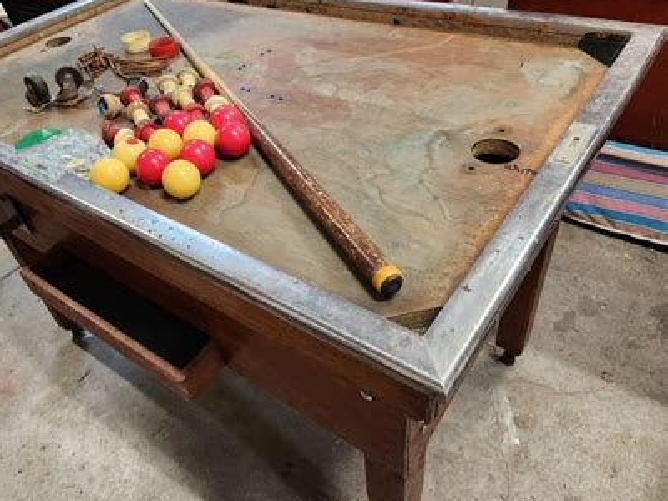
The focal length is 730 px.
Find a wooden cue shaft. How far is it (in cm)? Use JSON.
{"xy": [306, 187], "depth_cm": 112.5}
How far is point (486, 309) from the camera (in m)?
0.886
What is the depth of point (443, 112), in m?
1.271
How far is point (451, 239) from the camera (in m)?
1.033
